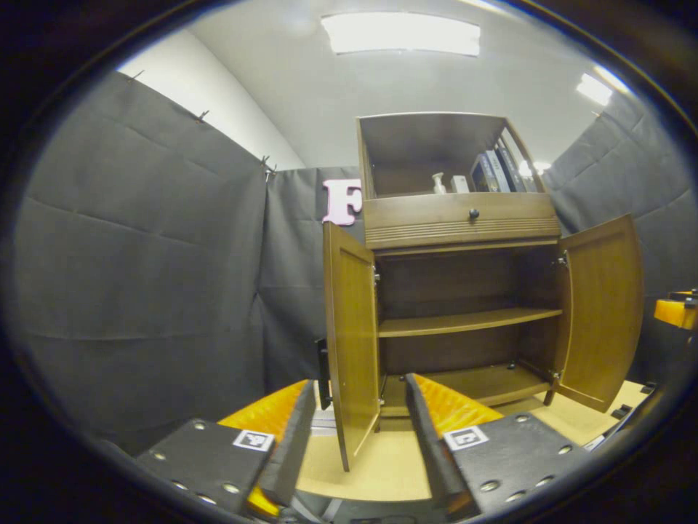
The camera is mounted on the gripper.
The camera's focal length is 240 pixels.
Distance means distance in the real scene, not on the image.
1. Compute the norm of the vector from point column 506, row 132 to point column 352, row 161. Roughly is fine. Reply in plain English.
Straight-line distance, point column 506, row 132 to point column 352, row 161: 2572 mm.
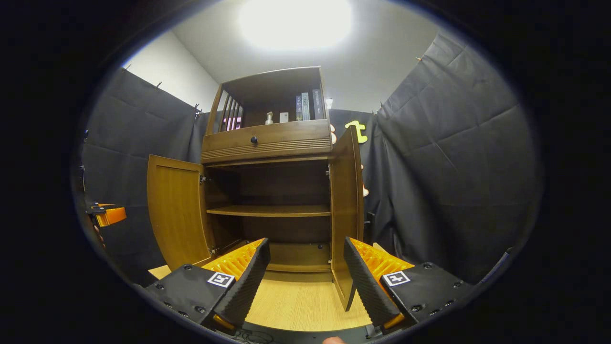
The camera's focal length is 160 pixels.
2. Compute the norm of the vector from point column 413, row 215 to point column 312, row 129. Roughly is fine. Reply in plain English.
Straight-line distance, point column 413, row 215 to point column 312, row 129: 908 mm.
